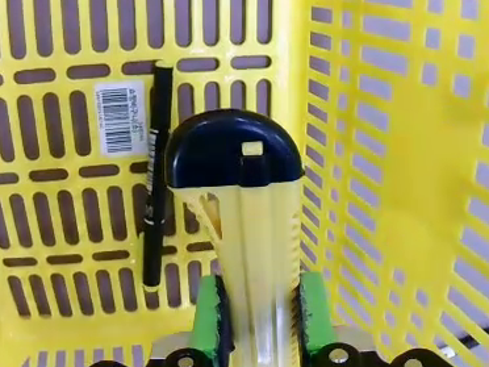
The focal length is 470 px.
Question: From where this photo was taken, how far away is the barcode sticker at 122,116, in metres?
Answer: Roughly 0.235 m.

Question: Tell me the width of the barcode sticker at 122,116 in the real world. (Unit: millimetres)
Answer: Looks like 25 mm.

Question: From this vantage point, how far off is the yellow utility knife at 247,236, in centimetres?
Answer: It's 12.6 cm away.

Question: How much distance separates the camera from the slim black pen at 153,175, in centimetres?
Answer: 24.6 cm, roughly.

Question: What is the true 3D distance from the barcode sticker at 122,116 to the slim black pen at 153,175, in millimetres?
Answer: They're about 35 mm apart.

